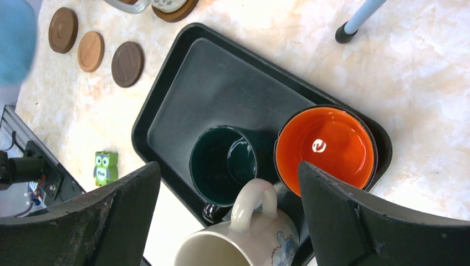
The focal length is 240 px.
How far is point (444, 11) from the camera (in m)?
0.241
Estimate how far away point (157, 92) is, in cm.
40.9
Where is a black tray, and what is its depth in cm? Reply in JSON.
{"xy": [220, 86], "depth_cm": 36.4}
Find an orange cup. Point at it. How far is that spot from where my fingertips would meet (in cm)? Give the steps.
Where the fingertips would meet: at (228, 167), depth ≈ 14.9 cm
Orange cup: at (325, 138), depth ≈ 28.3 cm
Ahead = object depth - fingertip depth = 28.3 - 14.9 = 13.4 cm
Right of the fingertips ≈ 11.1 cm
Down from the fingertips ≈ -1.6 cm
Straight-line distance = √(ahead² + right² + down²) = √(13.4² + 11.1² + (-1.6)²) = 17.5 cm
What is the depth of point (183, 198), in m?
0.367
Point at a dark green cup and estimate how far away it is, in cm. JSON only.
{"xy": [230, 160], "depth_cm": 33.8}
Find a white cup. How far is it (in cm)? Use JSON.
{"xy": [253, 240], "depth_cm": 20.2}
